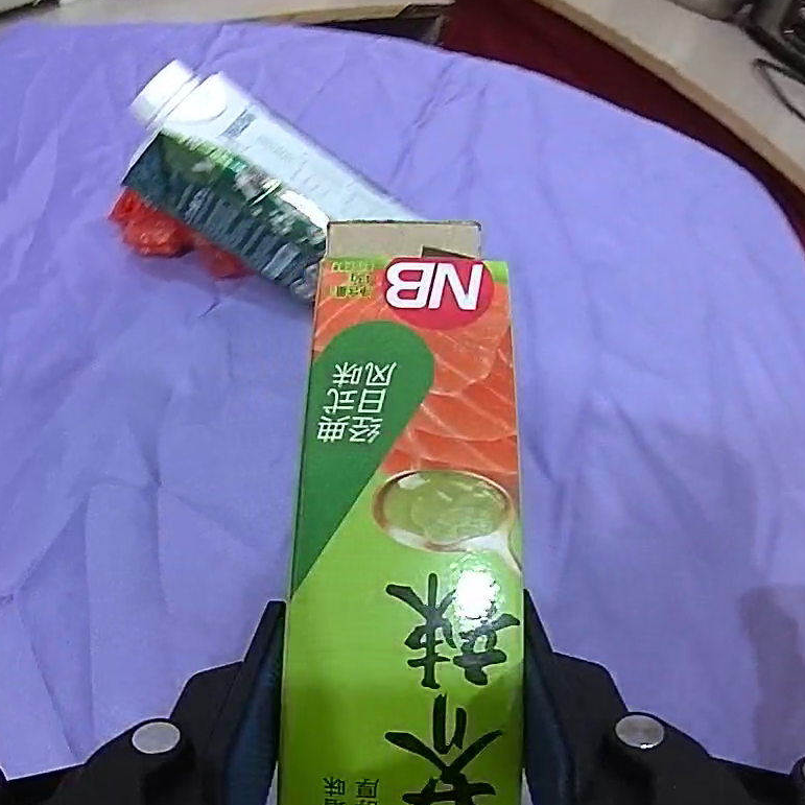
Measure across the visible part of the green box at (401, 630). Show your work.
Real span ~ 3.7 cm
Endpoints: (286, 626), (521, 635)
Span in the image = sqrt((521 - 286)**2 + (635 - 626)**2) = 235 px
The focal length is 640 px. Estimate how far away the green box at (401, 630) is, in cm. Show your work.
Distance from the camera = focal length * real span / span in the image = 640 * 3.7 / 235 = 10.1 cm
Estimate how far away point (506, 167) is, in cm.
35.6
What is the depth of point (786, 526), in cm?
26.3
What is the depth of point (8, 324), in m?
0.241
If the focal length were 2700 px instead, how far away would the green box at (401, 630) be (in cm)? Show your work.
Distance from the camera = focal length * real span / span in the image = 2700 * 3.7 / 235 = 42.5 cm
